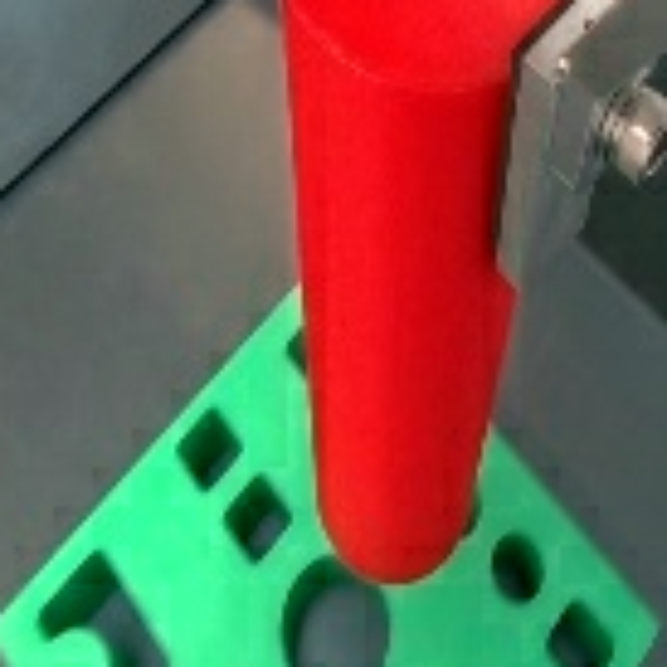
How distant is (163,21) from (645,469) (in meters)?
0.40

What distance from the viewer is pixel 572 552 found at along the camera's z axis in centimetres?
37.4

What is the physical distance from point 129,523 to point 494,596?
18.4 cm

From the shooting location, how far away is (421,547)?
21.6 cm

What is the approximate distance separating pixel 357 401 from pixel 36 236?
403mm

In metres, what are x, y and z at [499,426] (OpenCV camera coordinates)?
(0.099, 0.041, 0.451)

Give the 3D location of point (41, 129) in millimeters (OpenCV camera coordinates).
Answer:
(-199, -106, 530)

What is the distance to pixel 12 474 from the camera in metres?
0.46

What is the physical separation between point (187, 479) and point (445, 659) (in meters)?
0.15

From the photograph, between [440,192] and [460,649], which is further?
[460,649]

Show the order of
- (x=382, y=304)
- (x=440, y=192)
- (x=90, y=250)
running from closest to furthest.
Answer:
(x=440, y=192) → (x=382, y=304) → (x=90, y=250)

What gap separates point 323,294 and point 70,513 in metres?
0.34

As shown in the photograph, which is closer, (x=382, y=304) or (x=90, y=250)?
(x=382, y=304)

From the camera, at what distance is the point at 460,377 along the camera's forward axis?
0.16m

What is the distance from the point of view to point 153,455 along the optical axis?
40.7 centimetres

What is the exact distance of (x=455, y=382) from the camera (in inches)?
6.46

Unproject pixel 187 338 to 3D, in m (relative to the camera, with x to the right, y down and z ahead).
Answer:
(-0.090, 0.002, 0.484)

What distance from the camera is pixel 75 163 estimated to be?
21.06 inches

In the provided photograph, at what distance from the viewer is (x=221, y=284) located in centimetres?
49.4

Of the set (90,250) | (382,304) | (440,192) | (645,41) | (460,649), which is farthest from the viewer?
(90,250)

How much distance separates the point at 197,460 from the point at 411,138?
0.33m

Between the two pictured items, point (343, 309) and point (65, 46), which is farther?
point (65, 46)

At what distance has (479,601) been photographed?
0.37 m
